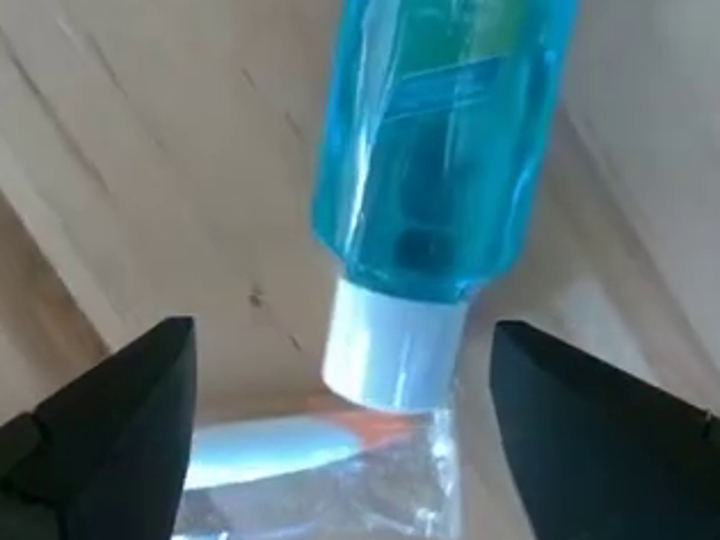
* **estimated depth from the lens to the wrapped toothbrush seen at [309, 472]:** 15.0 cm
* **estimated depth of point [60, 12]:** 12.8 cm
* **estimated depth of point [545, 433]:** 9.3 cm
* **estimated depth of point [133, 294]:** 14.1 cm
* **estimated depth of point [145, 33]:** 13.0 cm
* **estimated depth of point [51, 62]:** 13.0 cm
